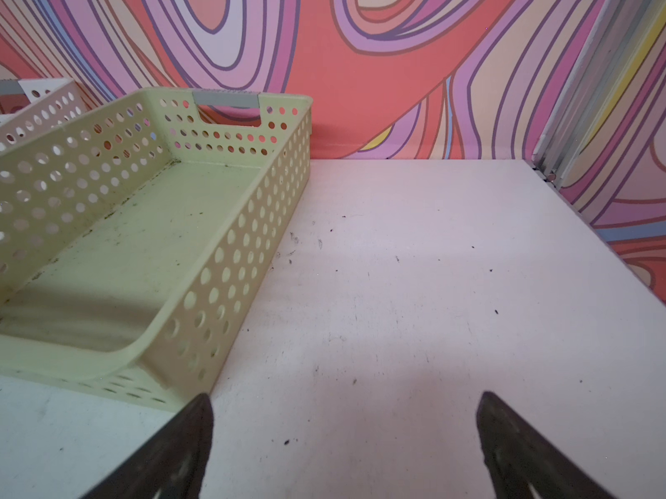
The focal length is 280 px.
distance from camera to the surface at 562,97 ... 14in.
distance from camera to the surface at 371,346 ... 8in.
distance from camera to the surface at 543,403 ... 7in.
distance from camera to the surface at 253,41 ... 13in.
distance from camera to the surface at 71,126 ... 10in.
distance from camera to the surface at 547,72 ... 14in.
